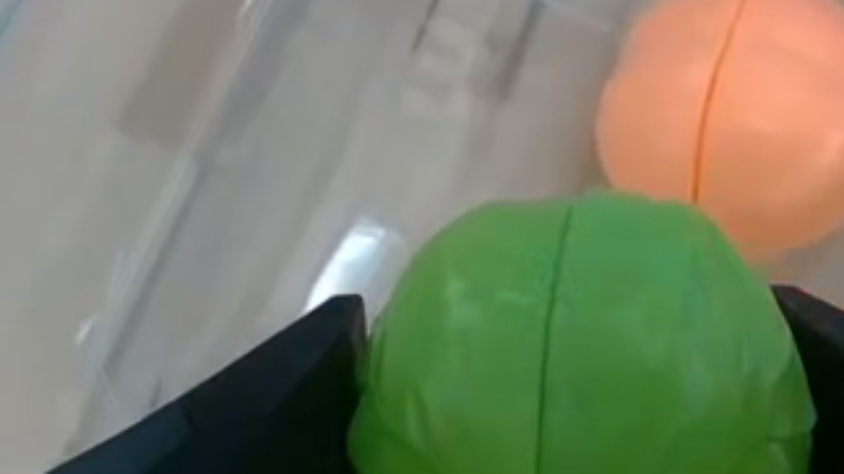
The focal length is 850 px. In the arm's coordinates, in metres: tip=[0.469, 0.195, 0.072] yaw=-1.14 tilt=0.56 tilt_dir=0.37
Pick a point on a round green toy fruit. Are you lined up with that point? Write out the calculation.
Round green toy fruit: at (579, 410)
Spot straight below the gripper: (560, 330)
Offset right in the image ≈ -0.003 m
Offset up in the image ≈ -0.009 m
Image right, in the arm's axes = (cos(yaw), sin(yaw)) = (cos(-1.14), sin(-1.14)) = (0.418, -0.909)
Image up, in the arm's axes = (-sin(yaw), cos(yaw)) = (0.909, 0.418)
Move = offset right × image right + offset up × image up = -0.003 × (0.418, -0.909) + (-0.009) × (0.909, 0.418) = (-0.009, -0.001) m
New position = tip + move = (0.469, 0.195) + (-0.009, -0.001) = (0.460, 0.194) m
Distance to move = √((-0.009)² + (-0.001)²) = 0.009 m
Lined up (within 0.02 m)? 0.009 < 0.02, so yes
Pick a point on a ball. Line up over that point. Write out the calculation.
Ball: at (420, 410)
Spot straight below the gripper: (560, 330)
Offset right in the image ≈ -0.017 m
Offset up in the image ≈ -0.009 m
Image right, in the arm's axes = (cos(yaw), sin(yaw)) = (cos(-1.14), sin(-1.14)) = (0.418, -0.909)
Image up, in the arm's axes = (-sin(yaw), cos(yaw)) = (0.909, 0.418)
Move = offset right × image right + offset up × image up = -0.017 × (0.418, -0.909) + (-0.009) × (0.909, 0.418) = (-0.015, 0.012) m
New position = tip + move = (0.469, 0.195) + (-0.015, 0.012) = (0.454, 0.207) m
Distance to move = √((-0.015)² + 0.012²) = 0.019 m
Already lined up (within 0.02 m)? 0.019 < 0.02, so yes
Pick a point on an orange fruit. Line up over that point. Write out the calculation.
Orange fruit: at (743, 110)
Spot straight below the gripper: (560, 330)
Offset right in the image ≈ 0.032 m
Offset up in the image ≈ 0.035 m
Image right, in the arm's axes = (cos(yaw), sin(yaw)) = (cos(-1.14), sin(-1.14)) = (0.418, -0.909)
Image up, in the arm's axes = (-sin(yaw), cos(yaw)) = (0.909, 0.418)
Move = offset right × image right + offset up × image up = 0.032 × (0.418, -0.909) + 0.035 × (0.909, 0.418) = (0.045, -0.014) m
New position = tip + move = (0.469, 0.195) + (0.045, -0.014) = (0.514, 0.181) m
Distance to move = √(0.045² + (-0.014)²) = 0.047 m
Already lined up (within 0.02 m)? 0.047 ≥ 0.02, so no
